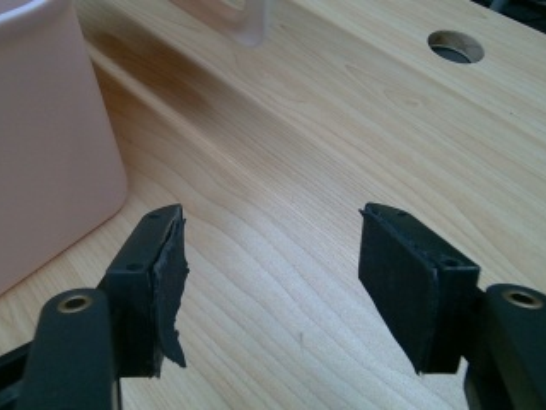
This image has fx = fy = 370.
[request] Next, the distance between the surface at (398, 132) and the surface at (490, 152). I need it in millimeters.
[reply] 65 millimeters
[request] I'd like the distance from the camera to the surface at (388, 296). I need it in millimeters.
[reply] 89 millimeters
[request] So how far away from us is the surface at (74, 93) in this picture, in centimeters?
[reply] 13.8 centimeters
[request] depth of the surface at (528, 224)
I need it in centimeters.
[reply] 24.3 centimeters
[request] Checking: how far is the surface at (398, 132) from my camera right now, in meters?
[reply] 0.276 meters
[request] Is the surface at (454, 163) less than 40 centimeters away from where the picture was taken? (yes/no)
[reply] yes
